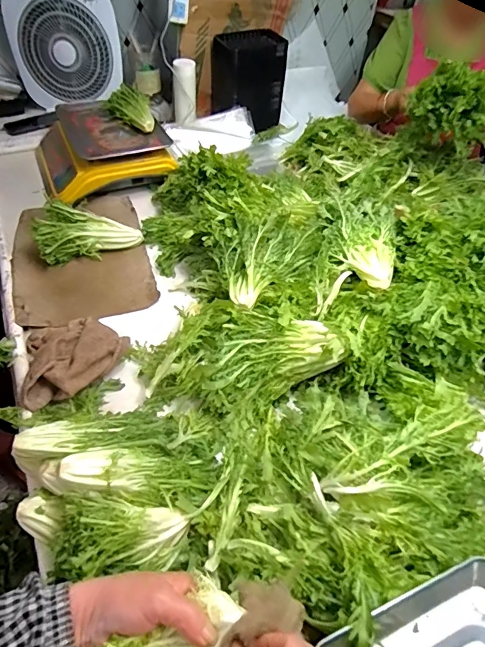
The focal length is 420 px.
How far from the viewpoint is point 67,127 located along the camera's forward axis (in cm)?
107.5

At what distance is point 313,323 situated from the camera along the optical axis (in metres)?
0.696

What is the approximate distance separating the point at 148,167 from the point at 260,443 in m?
0.751

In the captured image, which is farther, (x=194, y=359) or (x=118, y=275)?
(x=118, y=275)

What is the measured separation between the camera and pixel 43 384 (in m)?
0.659

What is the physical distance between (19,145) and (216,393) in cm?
102.9

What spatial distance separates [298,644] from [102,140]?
3.629 feet

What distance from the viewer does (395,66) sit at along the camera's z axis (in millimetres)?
1250

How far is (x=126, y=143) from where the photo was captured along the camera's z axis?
3.472 ft

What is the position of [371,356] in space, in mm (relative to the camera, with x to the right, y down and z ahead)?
(210, 53, 687)

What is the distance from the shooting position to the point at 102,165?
0.993m

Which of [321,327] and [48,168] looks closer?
[321,327]

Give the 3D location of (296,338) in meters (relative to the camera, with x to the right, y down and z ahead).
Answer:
(0.088, 0.024, 0.685)

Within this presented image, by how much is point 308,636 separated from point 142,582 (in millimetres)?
225

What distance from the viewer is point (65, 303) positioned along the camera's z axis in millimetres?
837

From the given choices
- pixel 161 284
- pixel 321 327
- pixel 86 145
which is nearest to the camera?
pixel 321 327

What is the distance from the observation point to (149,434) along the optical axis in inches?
23.13

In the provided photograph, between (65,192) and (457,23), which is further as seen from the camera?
(457,23)

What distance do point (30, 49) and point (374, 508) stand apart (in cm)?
148.4

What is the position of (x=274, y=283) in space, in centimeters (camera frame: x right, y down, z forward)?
(5.8, -7.4, 76.9)

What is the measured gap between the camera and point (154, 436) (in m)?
0.588

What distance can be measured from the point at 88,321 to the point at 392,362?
0.534m

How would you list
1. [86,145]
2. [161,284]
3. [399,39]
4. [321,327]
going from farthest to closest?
1. [399,39]
2. [86,145]
3. [161,284]
4. [321,327]
